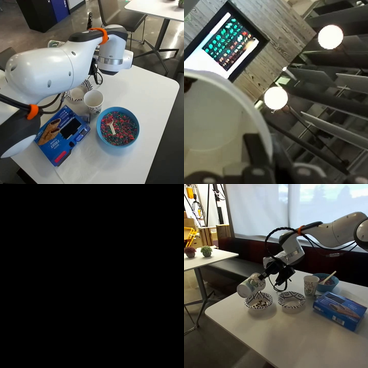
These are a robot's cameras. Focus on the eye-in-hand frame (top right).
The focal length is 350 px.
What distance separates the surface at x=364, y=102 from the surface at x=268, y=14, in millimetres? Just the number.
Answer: 1817
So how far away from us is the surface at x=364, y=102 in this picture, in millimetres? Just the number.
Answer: 3982
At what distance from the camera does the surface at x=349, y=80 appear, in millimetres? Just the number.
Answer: 3958
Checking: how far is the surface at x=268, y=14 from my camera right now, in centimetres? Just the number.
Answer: 492.6
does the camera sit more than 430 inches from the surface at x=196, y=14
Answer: nope
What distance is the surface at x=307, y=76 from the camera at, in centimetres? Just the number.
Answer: 481.7
